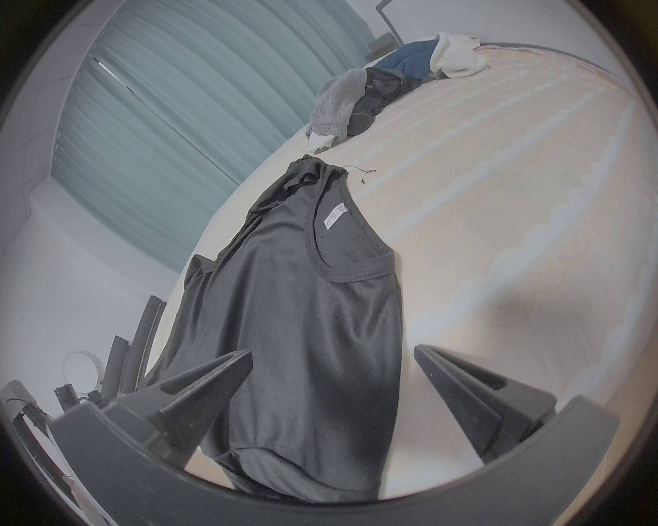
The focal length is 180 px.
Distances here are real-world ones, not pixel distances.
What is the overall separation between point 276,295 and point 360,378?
4.54 inches

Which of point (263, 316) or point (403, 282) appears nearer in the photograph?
point (403, 282)

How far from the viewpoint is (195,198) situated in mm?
1424

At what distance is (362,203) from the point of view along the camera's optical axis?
6.89 inches

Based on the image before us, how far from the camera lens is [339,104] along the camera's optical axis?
0.271 metres

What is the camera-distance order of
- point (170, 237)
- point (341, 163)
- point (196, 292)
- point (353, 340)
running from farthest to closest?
point (170, 237)
point (196, 292)
point (341, 163)
point (353, 340)

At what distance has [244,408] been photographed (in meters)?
0.120

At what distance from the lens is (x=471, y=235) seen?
0.299ft

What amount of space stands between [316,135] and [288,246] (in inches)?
11.45

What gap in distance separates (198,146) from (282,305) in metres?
1.744

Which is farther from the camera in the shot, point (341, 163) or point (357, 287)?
point (341, 163)

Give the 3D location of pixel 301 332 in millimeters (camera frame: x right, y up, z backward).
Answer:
(-21, -53, -130)

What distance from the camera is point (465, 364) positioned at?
61 millimetres

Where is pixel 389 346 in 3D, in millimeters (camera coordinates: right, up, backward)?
(33, -45, -88)

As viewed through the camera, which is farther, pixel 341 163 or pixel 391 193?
pixel 341 163

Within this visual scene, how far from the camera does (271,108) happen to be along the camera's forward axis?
3.474 feet

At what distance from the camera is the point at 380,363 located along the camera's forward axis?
0.282 feet

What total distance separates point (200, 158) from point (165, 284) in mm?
1694

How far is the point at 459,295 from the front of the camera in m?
0.080

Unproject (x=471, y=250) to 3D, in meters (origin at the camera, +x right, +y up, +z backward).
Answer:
(0.084, 0.007, -0.087)

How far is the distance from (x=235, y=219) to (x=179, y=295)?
1.395ft

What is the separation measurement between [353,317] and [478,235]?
95 millimetres

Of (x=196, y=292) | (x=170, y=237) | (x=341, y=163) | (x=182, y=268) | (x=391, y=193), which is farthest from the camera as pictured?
(x=182, y=268)
